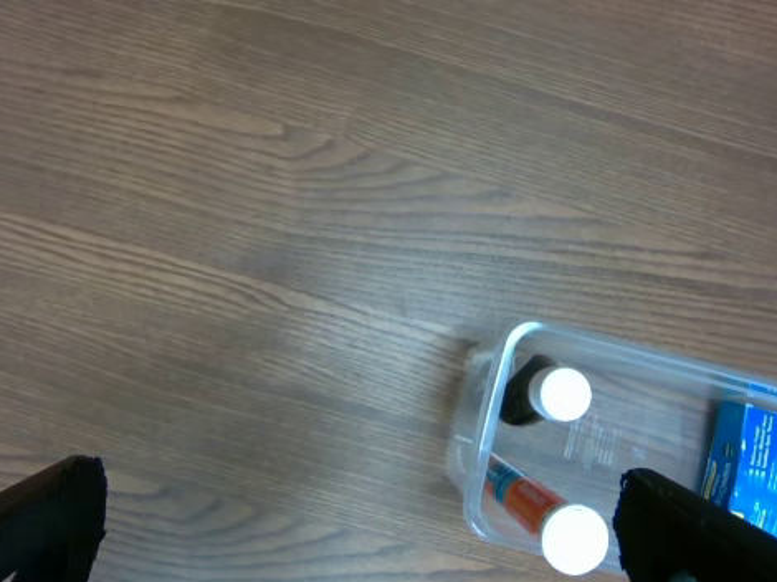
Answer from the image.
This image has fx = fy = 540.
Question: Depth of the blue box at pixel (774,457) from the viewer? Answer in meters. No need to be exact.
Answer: Roughly 0.39 meters from the viewpoint.

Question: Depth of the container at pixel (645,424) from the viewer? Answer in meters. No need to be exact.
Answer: Roughly 0.42 meters from the viewpoint.

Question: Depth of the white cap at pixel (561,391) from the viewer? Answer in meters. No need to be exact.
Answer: Roughly 0.30 meters from the viewpoint.

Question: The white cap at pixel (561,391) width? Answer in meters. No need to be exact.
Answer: About 0.03 meters.

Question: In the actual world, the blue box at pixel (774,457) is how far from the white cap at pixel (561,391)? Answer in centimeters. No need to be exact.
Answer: Estimated: 22 centimeters.

